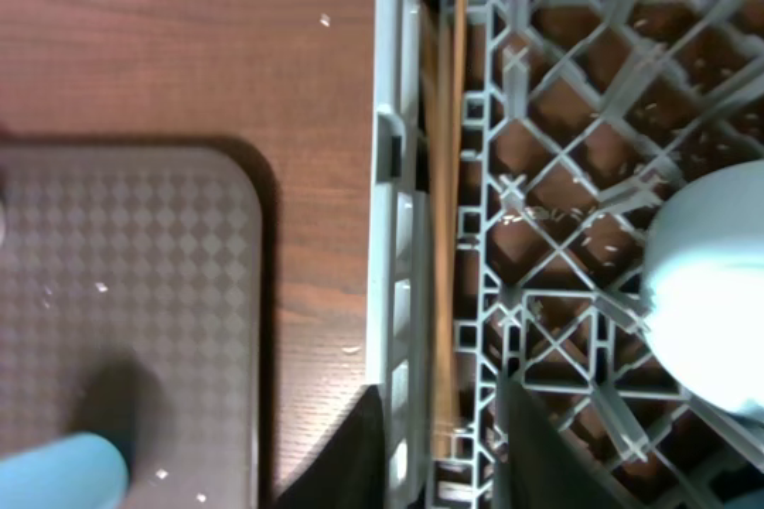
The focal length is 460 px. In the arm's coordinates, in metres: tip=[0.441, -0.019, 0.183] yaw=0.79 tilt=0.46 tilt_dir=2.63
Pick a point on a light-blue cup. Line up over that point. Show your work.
Light-blue cup: pixel (67, 474)
Where the gripper would land: (489, 316)
Gap right in the picture: about -0.259 m
Gap up in the picture: about -0.103 m
Picture right, in the arm's axes = (cos(yaw), sin(yaw)) = (cos(0.79), sin(0.79)) = (0.704, 0.710)
Picture up, in the arm's axes = (-sin(yaw), cos(yaw)) = (-0.710, 0.704)
Move = gap right * picture right + gap up * picture up = -0.259 * (0.704, 0.710) + (-0.103) * (-0.710, 0.704) = (-0.109, -0.256) m
New position = tip + move = (0.441, -0.019) + (-0.109, -0.256) = (0.332, -0.275) m
Length of the move = sqrt((-0.109)^2 + (-0.256)^2) = 0.278 m
Already lined up (within 0.02 m)? 0.278 >= 0.02, so no
